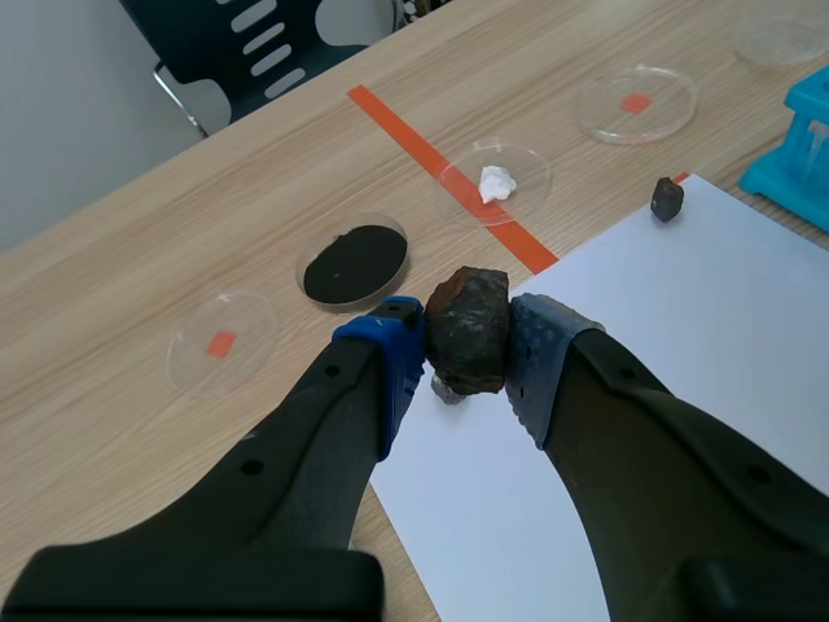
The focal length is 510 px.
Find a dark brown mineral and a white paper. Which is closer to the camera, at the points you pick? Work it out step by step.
Dark brown mineral: pixel (468, 334), depth ≈ 13.5 cm
White paper: pixel (675, 337), depth ≈ 29.0 cm
Compare the depths: 13.5 < 29.0
Closer to the camera: dark brown mineral
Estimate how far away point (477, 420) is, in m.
0.292
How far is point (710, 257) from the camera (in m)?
0.314
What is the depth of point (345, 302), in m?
0.365
